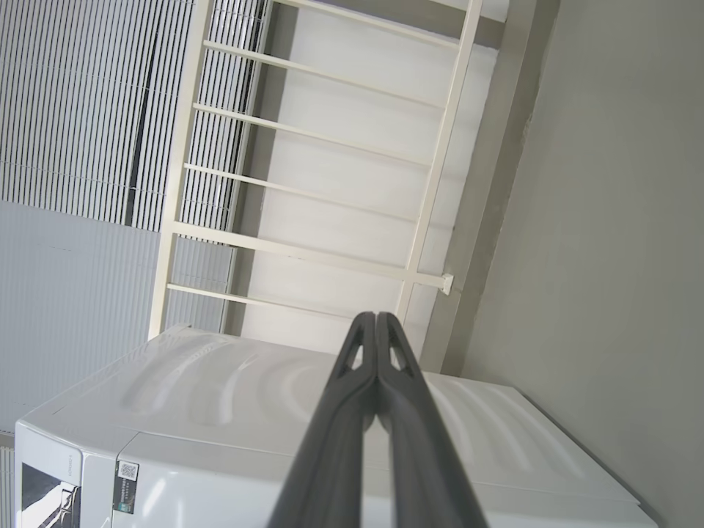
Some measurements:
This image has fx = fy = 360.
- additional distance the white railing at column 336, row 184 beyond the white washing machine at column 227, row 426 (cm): 72.8
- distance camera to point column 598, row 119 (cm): 76.8
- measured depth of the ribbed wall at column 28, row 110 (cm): 112.8
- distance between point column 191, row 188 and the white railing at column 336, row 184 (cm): 45.2
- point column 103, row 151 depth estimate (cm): 116.0
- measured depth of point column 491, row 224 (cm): 109.7
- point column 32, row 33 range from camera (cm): 109.2
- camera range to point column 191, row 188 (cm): 114.2
